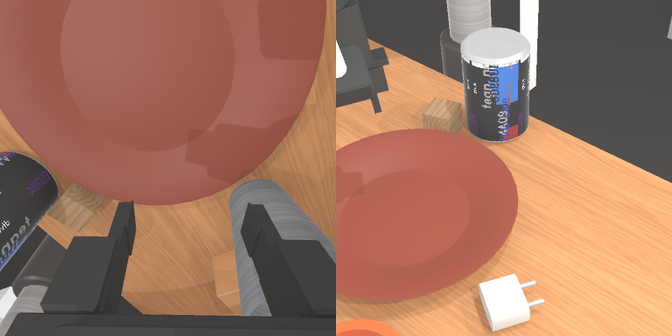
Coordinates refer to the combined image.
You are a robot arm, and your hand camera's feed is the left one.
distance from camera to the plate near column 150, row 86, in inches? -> Roughly 6.3 in
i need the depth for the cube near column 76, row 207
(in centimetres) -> Roughly 18.9 cm
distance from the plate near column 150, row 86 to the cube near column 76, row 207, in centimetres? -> Roughly 12.3 cm
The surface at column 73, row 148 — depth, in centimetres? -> Roughly 18.1 cm
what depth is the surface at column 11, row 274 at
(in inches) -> Roughly 78.6 in
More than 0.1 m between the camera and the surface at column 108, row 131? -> Yes
